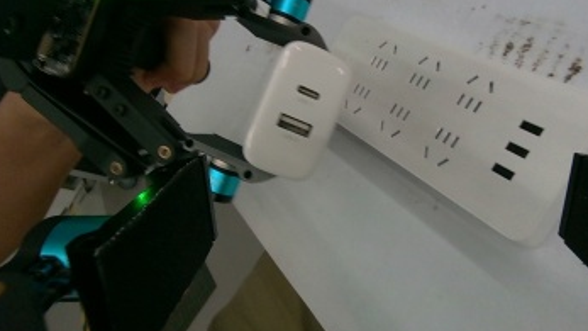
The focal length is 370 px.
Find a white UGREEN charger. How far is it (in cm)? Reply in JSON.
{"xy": [290, 129], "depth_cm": 12.8}
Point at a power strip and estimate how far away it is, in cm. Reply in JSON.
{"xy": [485, 126], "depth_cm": 21.4}
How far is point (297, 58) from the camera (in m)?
0.125
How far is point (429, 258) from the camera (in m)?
0.238
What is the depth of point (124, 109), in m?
0.147
